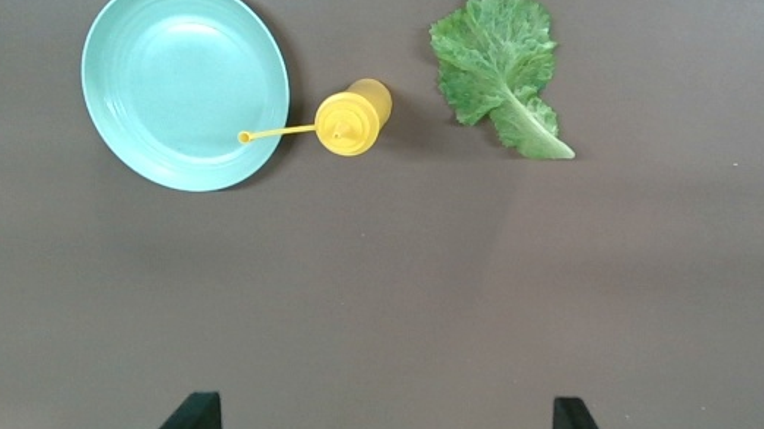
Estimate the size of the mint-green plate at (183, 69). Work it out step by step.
True size ~ 19.9 cm
Edges: (106, 5), (264, 163)
Size in pixels = sqrt((264 - 106)**2 + (163 - 5)**2) = 223 px
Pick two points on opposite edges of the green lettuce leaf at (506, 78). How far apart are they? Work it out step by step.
True size ~ 10.7 cm
Edges: (441, 90), (552, 71)
Size in pixels = sqrt((552 - 441)**2 + (90 - 71)**2) = 113 px
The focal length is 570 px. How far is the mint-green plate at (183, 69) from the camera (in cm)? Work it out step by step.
Depth = focal length * true size / size in pixels = 570 * 19.9 / 223 = 50.9 cm
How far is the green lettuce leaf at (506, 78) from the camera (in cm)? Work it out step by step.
Depth = focal length * true size / size in pixels = 570 * 10.7 / 113 = 54.0 cm
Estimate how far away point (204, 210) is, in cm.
59.1
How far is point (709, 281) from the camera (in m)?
0.593
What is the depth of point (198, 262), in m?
0.609
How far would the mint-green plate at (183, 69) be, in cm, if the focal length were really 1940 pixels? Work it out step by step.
Depth = focal length * true size / size in pixels = 1940 * 19.9 / 223 = 173.1 cm
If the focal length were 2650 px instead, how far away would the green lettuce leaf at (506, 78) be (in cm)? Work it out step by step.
Depth = focal length * true size / size in pixels = 2650 * 10.7 / 113 = 250.9 cm
